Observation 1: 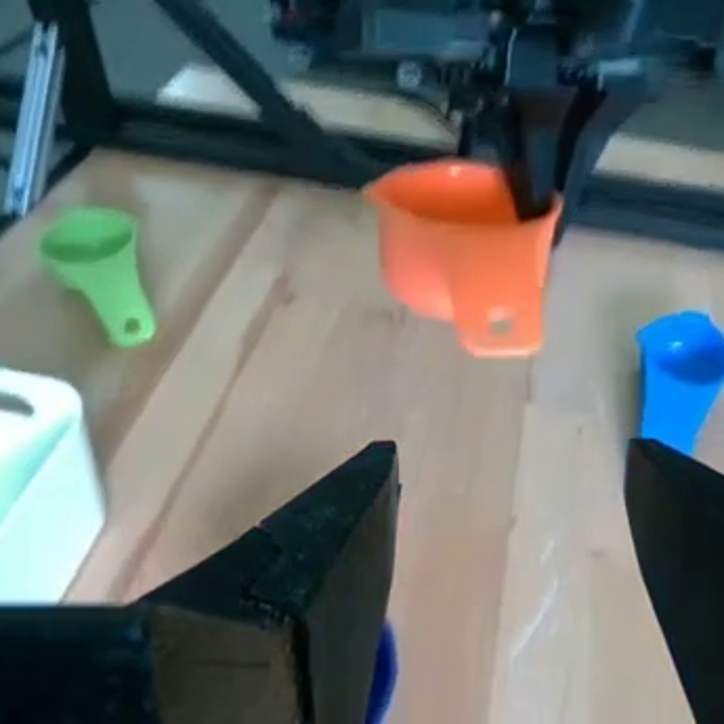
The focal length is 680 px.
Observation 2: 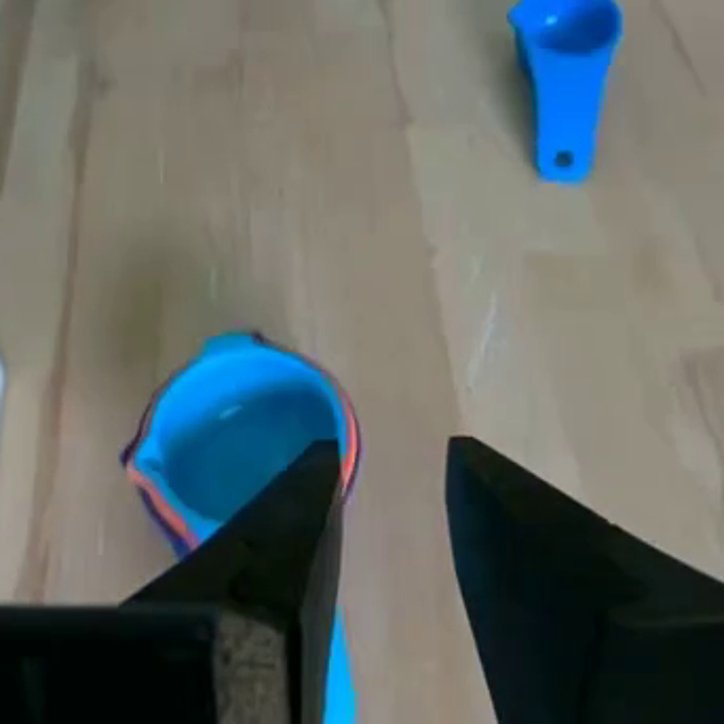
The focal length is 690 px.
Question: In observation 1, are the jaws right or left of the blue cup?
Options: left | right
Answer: left

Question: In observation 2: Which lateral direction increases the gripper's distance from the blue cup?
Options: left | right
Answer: right

